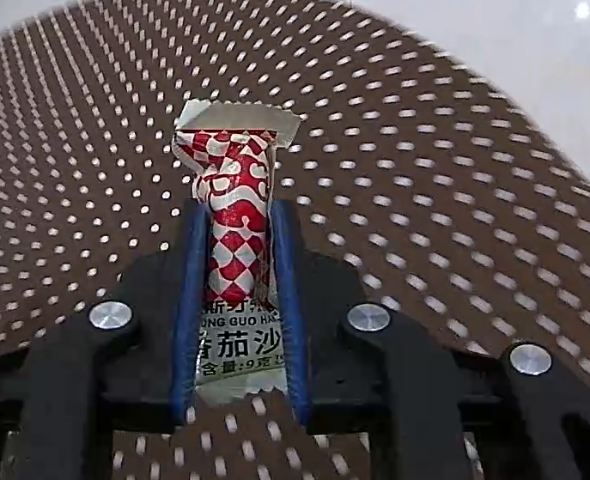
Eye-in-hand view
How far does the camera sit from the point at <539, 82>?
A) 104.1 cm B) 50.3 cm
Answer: A
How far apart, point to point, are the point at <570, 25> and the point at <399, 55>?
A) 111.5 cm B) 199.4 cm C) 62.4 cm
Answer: A
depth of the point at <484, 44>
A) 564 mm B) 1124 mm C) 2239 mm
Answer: B
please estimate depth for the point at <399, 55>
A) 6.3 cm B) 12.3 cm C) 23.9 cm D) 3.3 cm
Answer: C
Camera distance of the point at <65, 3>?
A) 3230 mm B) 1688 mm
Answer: B
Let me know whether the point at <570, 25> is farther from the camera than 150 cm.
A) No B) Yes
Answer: A
